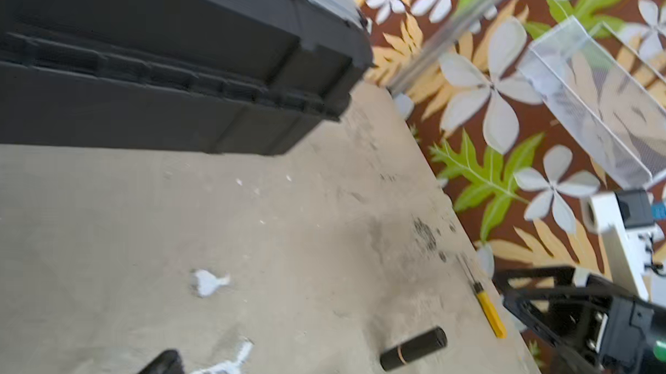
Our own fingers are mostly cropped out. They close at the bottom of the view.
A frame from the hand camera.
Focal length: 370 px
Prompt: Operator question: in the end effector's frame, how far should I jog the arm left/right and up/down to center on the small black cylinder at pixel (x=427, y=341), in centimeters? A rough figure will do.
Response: right by 6 centimeters; down by 23 centimeters

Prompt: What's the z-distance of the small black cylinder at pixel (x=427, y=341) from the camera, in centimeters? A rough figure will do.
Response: about 37 centimeters

